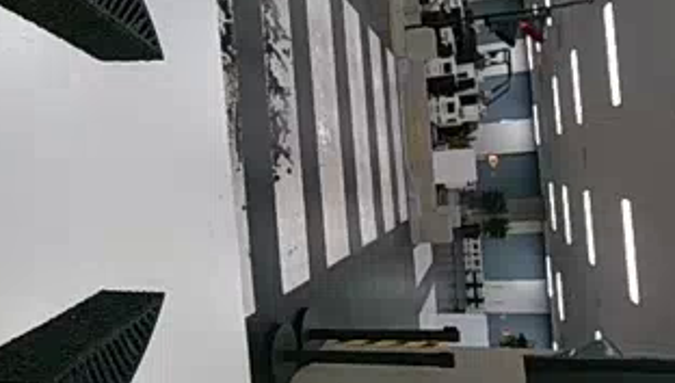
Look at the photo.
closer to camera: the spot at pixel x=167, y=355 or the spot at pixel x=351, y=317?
spot at pixel x=167, y=355
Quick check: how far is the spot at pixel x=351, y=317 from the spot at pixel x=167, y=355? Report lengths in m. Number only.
3.32
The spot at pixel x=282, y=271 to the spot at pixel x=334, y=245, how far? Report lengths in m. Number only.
0.89
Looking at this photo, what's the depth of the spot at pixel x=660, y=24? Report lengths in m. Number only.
4.23
